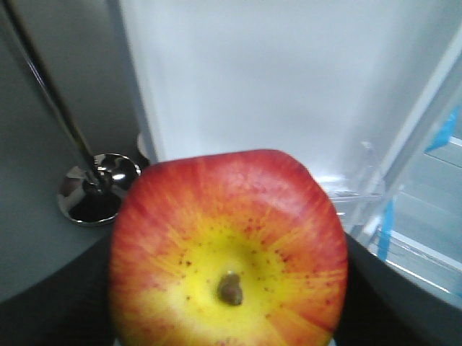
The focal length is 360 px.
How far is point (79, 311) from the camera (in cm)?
8.0
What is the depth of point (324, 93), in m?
0.426
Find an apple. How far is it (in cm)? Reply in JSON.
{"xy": [229, 252], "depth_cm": 8.8}
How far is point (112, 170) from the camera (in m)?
1.389
